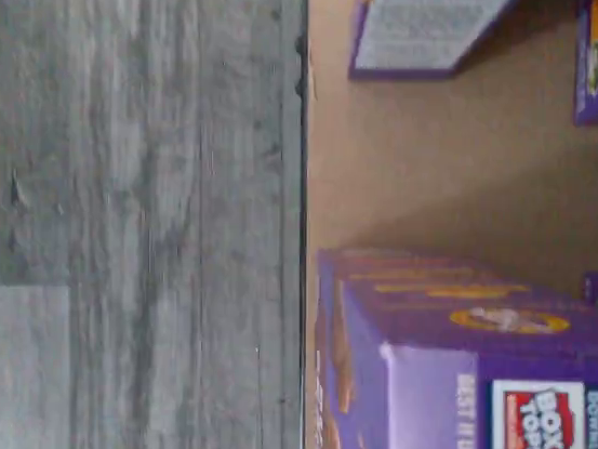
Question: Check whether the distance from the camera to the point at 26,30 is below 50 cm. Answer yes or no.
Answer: Yes

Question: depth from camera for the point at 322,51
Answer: ~30.9 cm

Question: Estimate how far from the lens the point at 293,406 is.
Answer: ~37.6 cm

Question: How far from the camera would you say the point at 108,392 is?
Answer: ~37.8 cm

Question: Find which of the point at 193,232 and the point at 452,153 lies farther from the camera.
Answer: The point at 193,232

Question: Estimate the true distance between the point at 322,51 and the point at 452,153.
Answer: ~7.7 cm

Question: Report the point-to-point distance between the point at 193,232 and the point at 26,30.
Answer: ~15.0 cm

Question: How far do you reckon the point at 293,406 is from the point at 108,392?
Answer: ~10.8 cm

